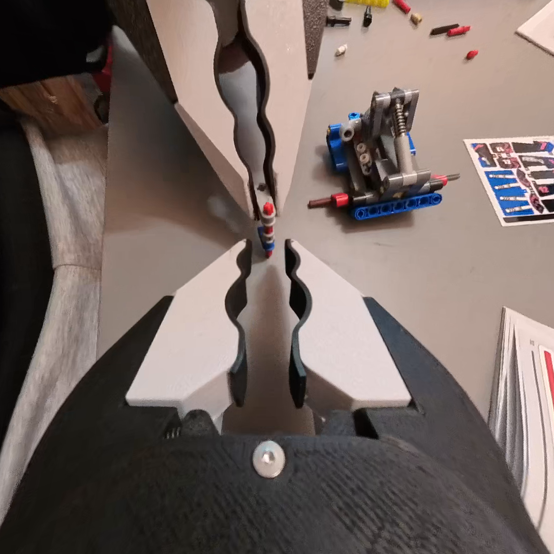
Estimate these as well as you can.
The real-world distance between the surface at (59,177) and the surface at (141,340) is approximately 25 centimetres.
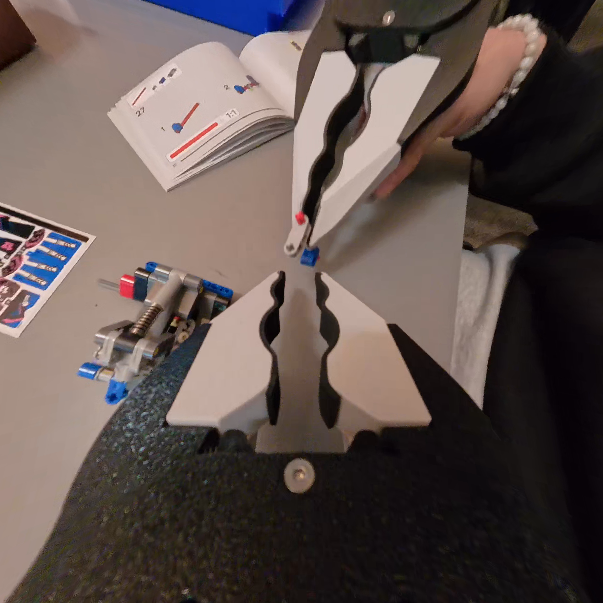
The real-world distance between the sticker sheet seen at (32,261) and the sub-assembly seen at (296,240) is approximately 19 centimetres.
